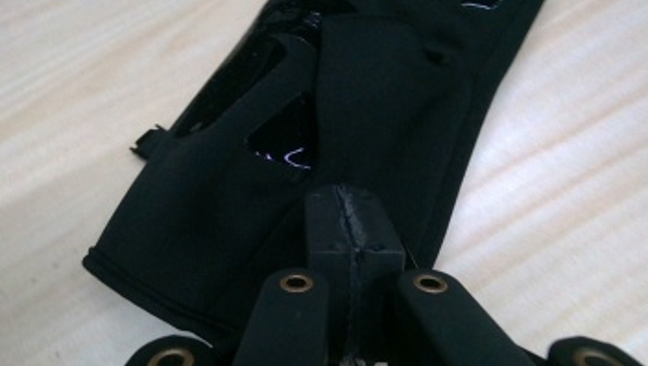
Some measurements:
Between the point at (458, 111) and the point at (390, 355), the lens is nearest to the point at (390, 355).
The camera sees the point at (495, 87) at a depth of 14.3 cm.
The point at (157, 285) and the point at (600, 106) are 15.1 cm apart.
The point at (156, 34) appears at a camera distance of 17.0 cm.
Weighing the point at (104, 115) against the point at (157, 285) for camera distance, the nearer is the point at (157, 285).
The point at (600, 106) sits 14.1 cm from the camera.
